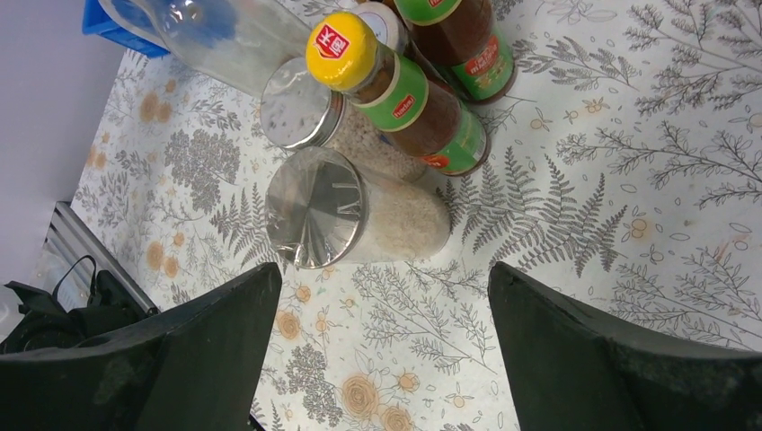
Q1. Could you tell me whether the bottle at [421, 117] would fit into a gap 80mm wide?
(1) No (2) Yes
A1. (2) Yes

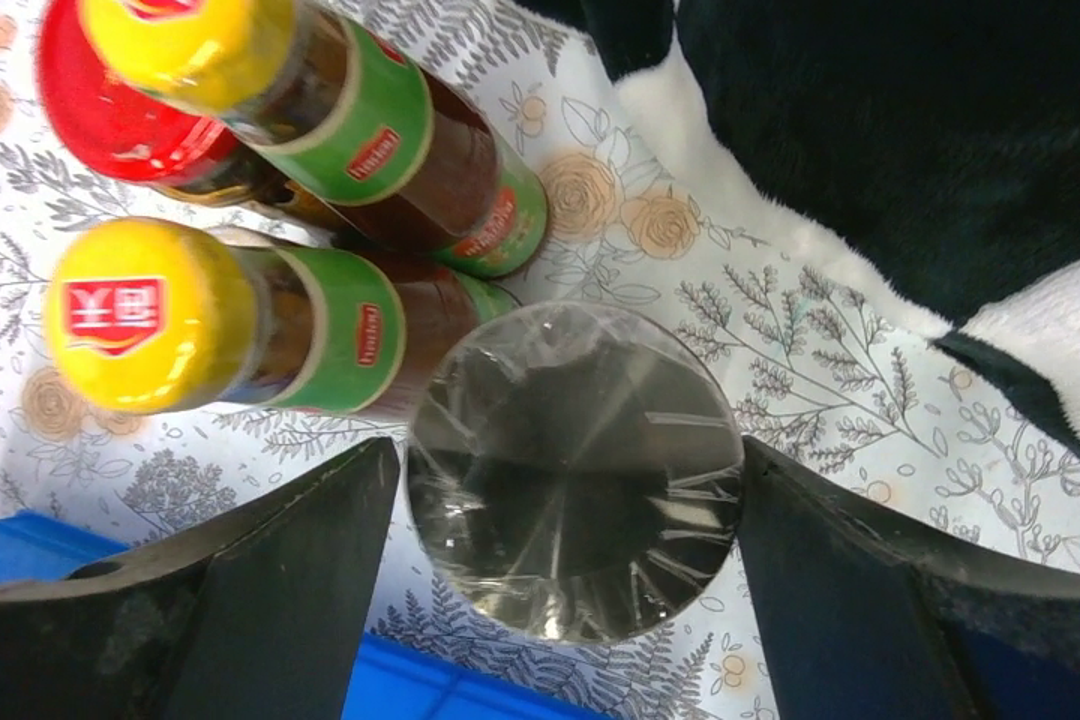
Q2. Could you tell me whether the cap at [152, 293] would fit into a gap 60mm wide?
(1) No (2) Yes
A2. (2) Yes

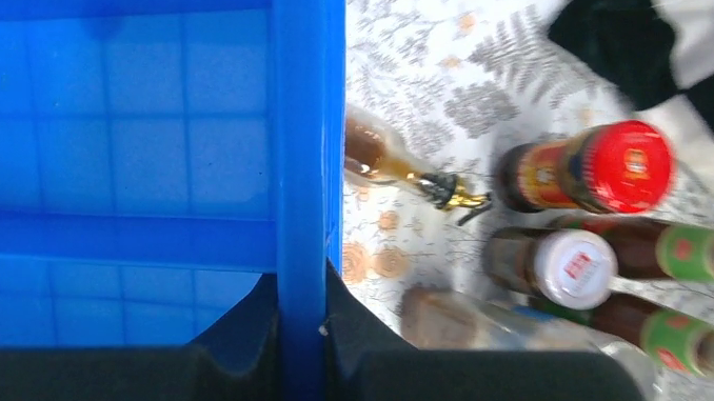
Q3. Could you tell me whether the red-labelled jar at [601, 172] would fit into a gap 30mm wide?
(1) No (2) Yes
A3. (1) No

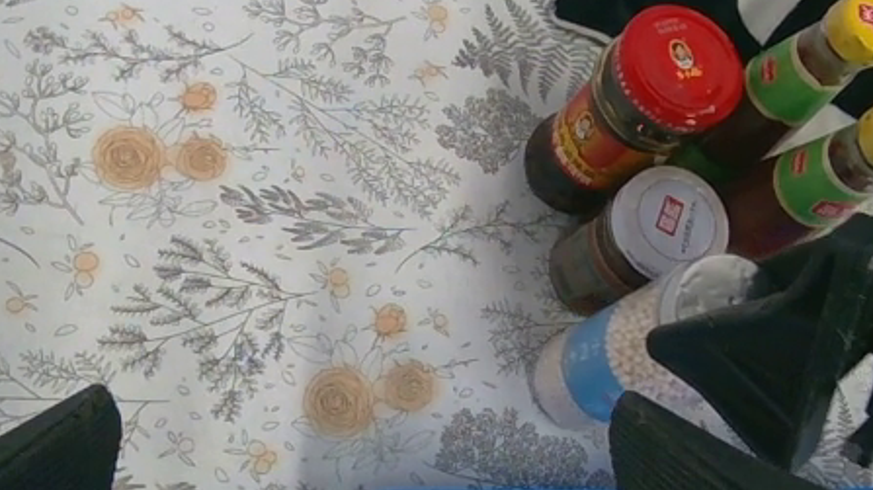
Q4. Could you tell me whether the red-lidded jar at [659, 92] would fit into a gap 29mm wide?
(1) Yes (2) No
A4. (2) No

